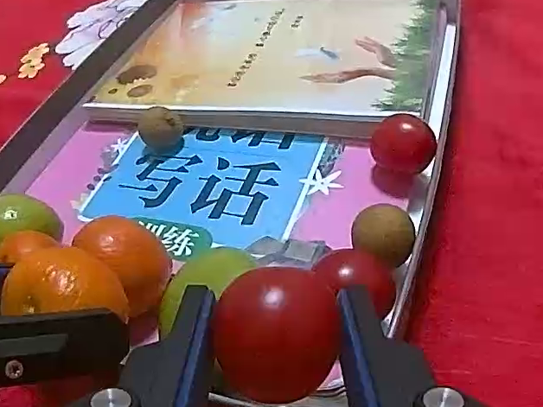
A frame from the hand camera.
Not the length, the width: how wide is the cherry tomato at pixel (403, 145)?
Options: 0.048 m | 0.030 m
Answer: 0.030 m
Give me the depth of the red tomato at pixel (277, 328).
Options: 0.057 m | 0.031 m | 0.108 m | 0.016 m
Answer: 0.108 m
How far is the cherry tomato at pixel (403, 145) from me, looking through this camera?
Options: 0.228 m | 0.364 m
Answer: 0.228 m
